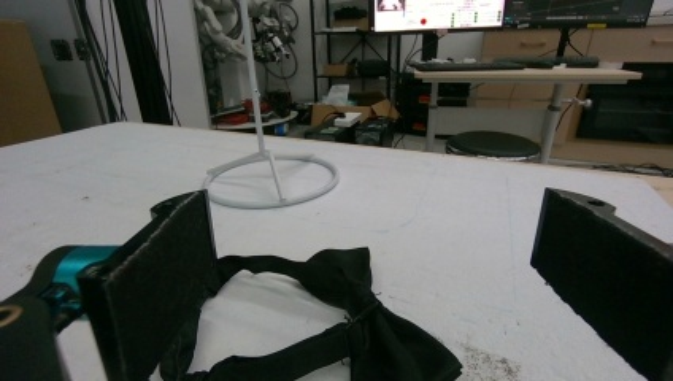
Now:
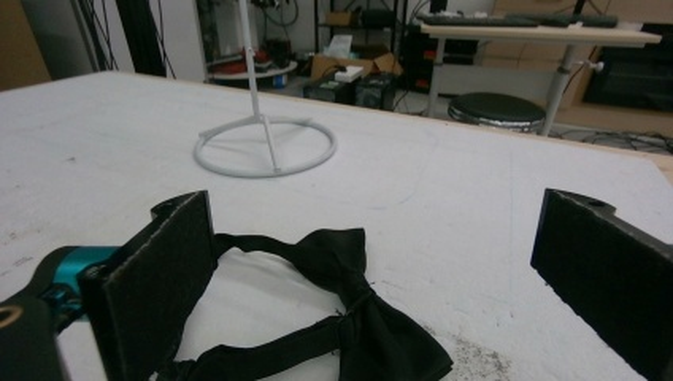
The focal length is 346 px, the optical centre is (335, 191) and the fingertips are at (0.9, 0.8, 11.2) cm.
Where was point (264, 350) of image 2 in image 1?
[275, 357]
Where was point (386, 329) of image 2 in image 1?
[394, 336]
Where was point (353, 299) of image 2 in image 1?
[360, 309]
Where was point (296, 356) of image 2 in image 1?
[306, 364]
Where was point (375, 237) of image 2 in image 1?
[379, 257]
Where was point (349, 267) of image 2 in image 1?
[356, 280]
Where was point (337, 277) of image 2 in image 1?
[344, 291]
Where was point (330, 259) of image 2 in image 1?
[337, 274]
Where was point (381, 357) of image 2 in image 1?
[391, 362]
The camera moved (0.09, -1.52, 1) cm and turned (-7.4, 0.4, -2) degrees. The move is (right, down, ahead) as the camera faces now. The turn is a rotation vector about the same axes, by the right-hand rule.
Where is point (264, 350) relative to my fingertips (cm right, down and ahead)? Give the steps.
Same point in image 1: (275, 357)
Lens distortion: small
With the camera's turn undone = (275, 357) rotated by (7.4, -0.4, 2) degrees = (271, 303)
Shift in y = 303 - 350 = -47 px
Pixels from centre = 303 - 191 = 112 px
Depth = (focal length * move down - pixels from centre * move ahead) / shift = (346 * (-1.52) - 112 * 1) / (-47) = (-525.92 - 112) / (-47) = -637.92 / (-47) = 13.6 cm
Right of the camera = (x - centre x) * depth / focal length = (264 - 335) * 13.6 / 346 = -2.8 cm
Down from the camera = (y - centre y) * depth / focal length = (350 - 191) * 13.6 / 346 = 6.2 cm
Offset = (right, down, depth) - fingertips = (-2.8, 6.2, 13.6) - (0.9, 0.8, 11.2) = (-3.7, 5.4, 2.4) cm
If I closed now, would that point be between the fingertips? no
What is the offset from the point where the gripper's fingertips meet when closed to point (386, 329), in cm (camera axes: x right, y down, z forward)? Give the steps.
Same point in image 1: (394, 336)
Lens distortion: small
With the camera's turn undone = (394, 336) rotated by (7.4, -0.4, 2) degrees = (385, 288)
Shift in y = 288 - 329 = -41 px
Pixels from centre = 288 - 191 = 97 px
Depth = (focal length * move down - pixels from centre * move ahead) / shift = (346 * (-1.52) - 97 * 1) / (-41) = (-525.92 - 97) / (-41) = -622.92 / (-41) = 15.2 cm
Right of the camera = (x - centre x) * depth / focal length = (386 - 335) * 15.2 / 346 = 2.2 cm
Down from the camera = (y - centre y) * depth / focal length = (329 - 191) * 15.2 / 346 = 6.1 cm
Offset = (right, down, depth) - fingertips = (2.2, 6.1, 15.2) - (0.9, 0.8, 11.2) = (1.3, 5.3, 4.0) cm
If I closed now, would that point be between the fingertips? no
